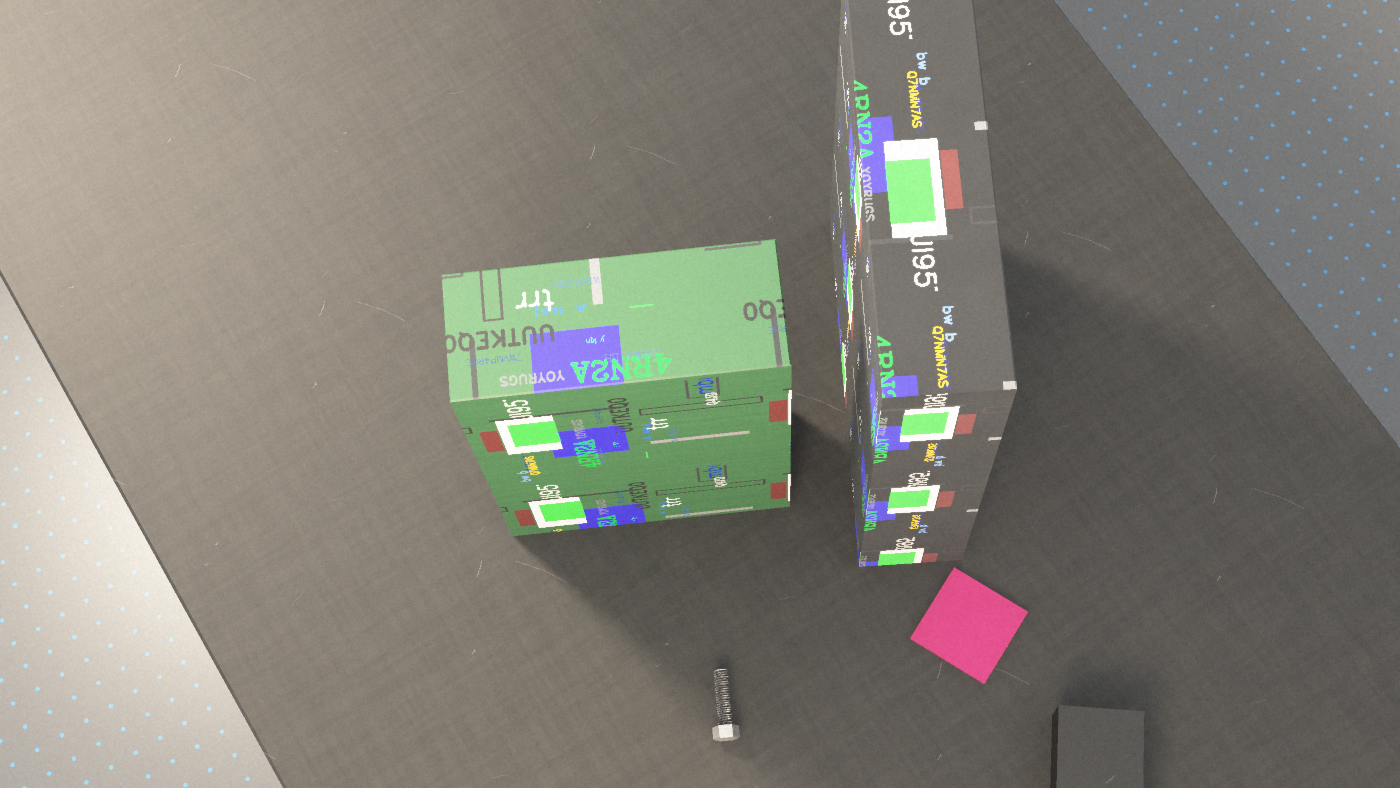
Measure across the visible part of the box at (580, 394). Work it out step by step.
Physical size ≈ 15.5 cm
Opposite edges: (453, 408), (791, 371)
Size in pixels = sqrt((791 - 453)^2 + (408 - 371)^2) = 340 px
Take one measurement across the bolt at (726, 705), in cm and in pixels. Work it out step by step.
Physical size ≈ 3.8 cm
Opposite edges: (726, 669), (726, 740)
Size in pixels = 740 - 669 = 71 px
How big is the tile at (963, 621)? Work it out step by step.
Physical size ≈ 4.6 cm
Opposite edges: (932, 603), (1005, 647)
Size in pixels = sqrt((1005 - 932)^2 + (647 - 603)^2) = 85 px
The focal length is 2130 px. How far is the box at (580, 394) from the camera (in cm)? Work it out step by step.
Distance = focal length * physical size / size in pixels = 2130 * 15.5 / 340 = 97.1 cm
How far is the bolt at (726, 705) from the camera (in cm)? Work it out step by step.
Distance = focal length * physical size / size in pixels = 2130 * 3.8 / 71 = 114.0 cm
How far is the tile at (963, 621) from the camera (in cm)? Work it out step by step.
Distance = focal length * physical size / size in pixels = 2130 * 4.6 / 85 = 115.3 cm
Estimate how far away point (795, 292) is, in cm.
122.9
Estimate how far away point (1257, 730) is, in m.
1.138
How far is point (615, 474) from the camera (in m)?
1.095
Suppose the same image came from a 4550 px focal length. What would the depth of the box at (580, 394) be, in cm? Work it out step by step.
Distance = focal length * physical size / size in pixels = 4550 * 15.5 / 340 = 207.4 cm
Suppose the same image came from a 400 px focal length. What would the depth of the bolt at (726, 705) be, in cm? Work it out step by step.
Distance = focal length * physical size / size in pixels = 400 * 3.8 / 71 = 21.4 cm
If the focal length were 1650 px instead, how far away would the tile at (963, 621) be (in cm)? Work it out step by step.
Distance = focal length * physical size / size in pixels = 1650 * 4.6 / 85 = 89.3 cm
